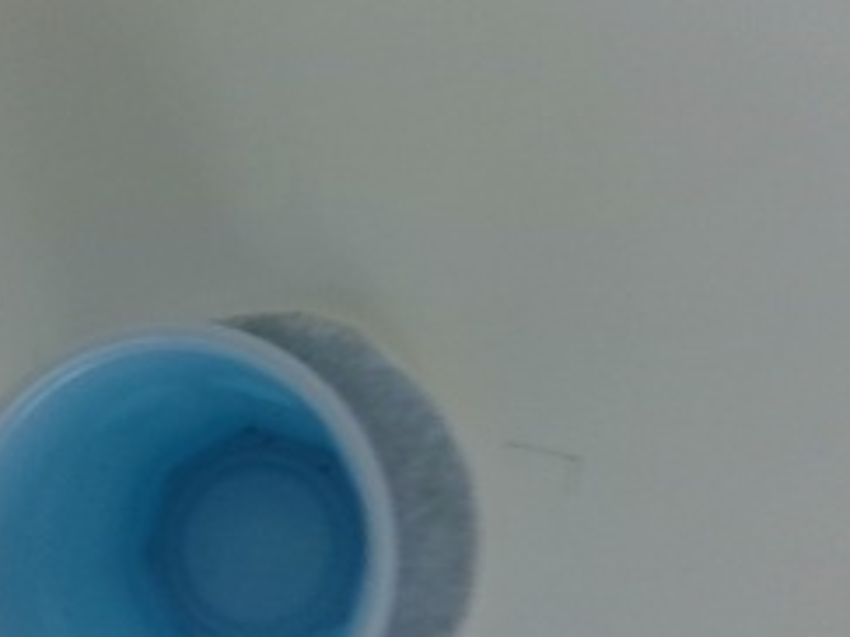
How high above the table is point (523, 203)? 0.0 inches
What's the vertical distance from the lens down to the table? 12.1 inches
